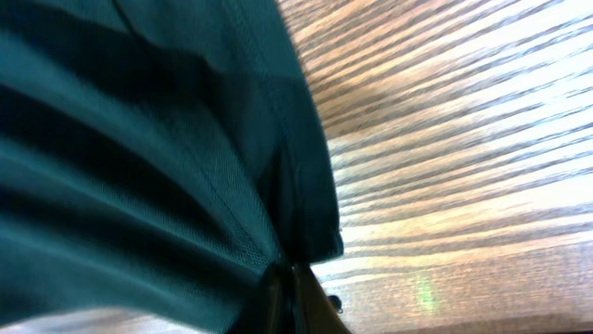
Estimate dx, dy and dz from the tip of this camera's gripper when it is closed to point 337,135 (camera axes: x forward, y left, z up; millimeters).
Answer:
(44, -21, 49)

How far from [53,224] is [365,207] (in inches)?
8.40

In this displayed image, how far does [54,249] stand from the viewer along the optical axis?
22.2cm

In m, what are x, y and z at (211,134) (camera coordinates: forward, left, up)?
(0.147, 0.040, 0.016)

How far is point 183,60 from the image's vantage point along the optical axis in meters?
0.129

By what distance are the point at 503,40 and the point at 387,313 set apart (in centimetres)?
17.7

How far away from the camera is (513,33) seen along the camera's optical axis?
10.4 cm

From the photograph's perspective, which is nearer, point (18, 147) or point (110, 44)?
point (110, 44)

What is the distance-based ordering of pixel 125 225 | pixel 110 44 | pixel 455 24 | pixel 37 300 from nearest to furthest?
pixel 455 24, pixel 110 44, pixel 125 225, pixel 37 300

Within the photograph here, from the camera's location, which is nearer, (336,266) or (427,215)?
(427,215)

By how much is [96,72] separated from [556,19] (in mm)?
185

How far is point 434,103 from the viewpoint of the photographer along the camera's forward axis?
12.3cm

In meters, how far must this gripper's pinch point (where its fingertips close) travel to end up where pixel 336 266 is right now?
0.101

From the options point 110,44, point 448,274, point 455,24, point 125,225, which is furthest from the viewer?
point 125,225

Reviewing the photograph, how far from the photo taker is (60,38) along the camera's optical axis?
0.439ft

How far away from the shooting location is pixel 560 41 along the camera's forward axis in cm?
10.3

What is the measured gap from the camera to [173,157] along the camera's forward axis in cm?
15.9

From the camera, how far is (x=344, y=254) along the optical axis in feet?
0.594

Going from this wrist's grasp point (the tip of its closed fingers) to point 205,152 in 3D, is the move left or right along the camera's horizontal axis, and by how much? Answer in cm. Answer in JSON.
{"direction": "left", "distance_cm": 4.5}

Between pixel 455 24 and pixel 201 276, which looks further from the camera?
pixel 201 276

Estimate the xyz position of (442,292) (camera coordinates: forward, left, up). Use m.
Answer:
(0.184, -0.092, -0.078)

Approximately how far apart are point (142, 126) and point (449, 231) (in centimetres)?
16.8

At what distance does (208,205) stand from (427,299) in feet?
0.489

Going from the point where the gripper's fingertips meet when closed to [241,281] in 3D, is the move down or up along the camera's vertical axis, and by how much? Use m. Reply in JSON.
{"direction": "down", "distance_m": 0.039}

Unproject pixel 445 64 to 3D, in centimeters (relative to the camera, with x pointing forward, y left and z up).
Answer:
(11.4, -5.8, 3.9)

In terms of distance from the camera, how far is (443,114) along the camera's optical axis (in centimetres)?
12.4

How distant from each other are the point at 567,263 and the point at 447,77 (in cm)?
12.4
